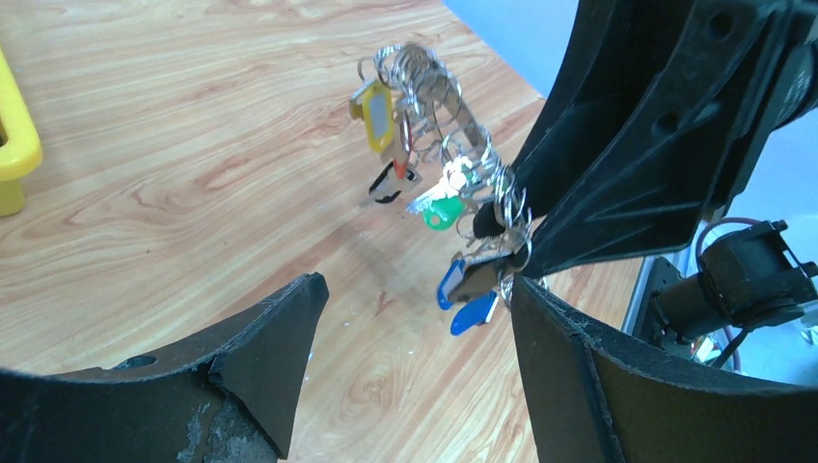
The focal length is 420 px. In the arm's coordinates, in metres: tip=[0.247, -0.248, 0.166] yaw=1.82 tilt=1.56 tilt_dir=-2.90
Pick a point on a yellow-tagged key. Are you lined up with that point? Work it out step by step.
Yellow-tagged key: pixel (373, 101)
Going straight down, the gripper lands at: (307, 403)
Offset right in the image ≈ -0.018 m (measured parallel to the ground, though from here the point appears right of the landing spot)
Offset up in the image ≈ 0.114 m
Image right, in the arm's axes = (cos(yaw), sin(yaw)) = (cos(1.82), sin(1.82)) = (-0.247, 0.969)
Image up, in the arm's axes = (-sin(yaw), cos(yaw)) = (-0.969, -0.247)
Move = offset right × image right + offset up × image up = -0.018 × (-0.247, 0.969) + 0.114 × (-0.969, -0.247) = (-0.106, -0.046) m
Goal = tip + move = (0.247, -0.248) + (-0.106, -0.046) = (0.141, -0.294) m
Distance to move = √((-0.106)² + (-0.046)²) = 0.116 m
Lined up (within 0.02 m)? 0.116 ≥ 0.02, so no
